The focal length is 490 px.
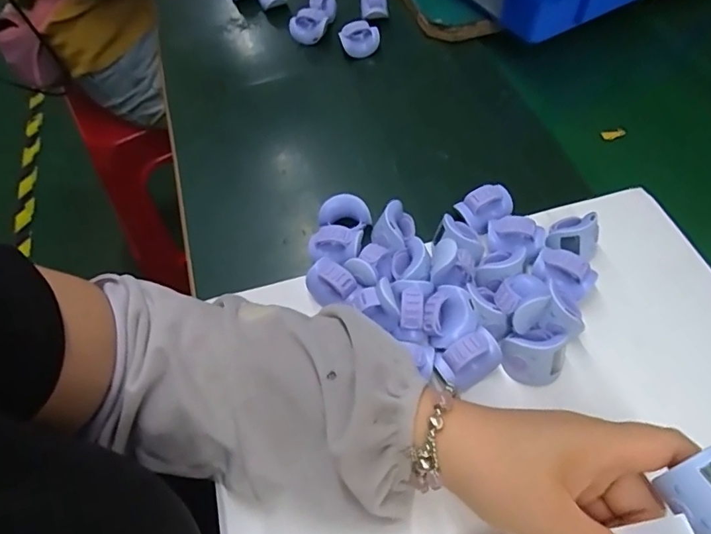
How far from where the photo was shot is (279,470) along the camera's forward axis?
0.252 metres

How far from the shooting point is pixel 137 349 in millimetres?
266

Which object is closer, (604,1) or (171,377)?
(171,377)

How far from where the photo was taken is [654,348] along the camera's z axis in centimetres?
36.6

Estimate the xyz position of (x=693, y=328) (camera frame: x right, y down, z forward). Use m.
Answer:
(0.246, 0.045, 0.358)

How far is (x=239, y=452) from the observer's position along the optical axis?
0.843 ft

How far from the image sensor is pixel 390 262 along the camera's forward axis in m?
0.363

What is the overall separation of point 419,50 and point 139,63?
0.481m

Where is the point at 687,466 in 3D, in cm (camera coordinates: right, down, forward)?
(14.5, 8.7, 21.5)

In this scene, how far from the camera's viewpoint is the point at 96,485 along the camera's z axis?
274mm

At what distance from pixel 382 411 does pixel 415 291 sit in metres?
0.105

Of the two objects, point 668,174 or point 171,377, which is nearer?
point 171,377

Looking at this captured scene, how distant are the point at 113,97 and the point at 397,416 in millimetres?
805

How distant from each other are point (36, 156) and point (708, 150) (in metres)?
2.032

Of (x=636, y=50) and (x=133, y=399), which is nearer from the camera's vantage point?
(x=133, y=399)

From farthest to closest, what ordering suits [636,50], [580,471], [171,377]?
[636,50]
[171,377]
[580,471]

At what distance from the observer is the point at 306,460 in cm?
25.2

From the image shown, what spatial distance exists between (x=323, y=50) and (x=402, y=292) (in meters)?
0.327

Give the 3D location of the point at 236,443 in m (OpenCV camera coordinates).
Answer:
(-0.062, 0.092, 0.257)

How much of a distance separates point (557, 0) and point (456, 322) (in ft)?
1.050

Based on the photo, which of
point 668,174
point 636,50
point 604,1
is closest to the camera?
point 604,1

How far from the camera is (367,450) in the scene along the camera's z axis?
0.241 meters

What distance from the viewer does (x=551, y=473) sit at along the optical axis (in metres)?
0.229
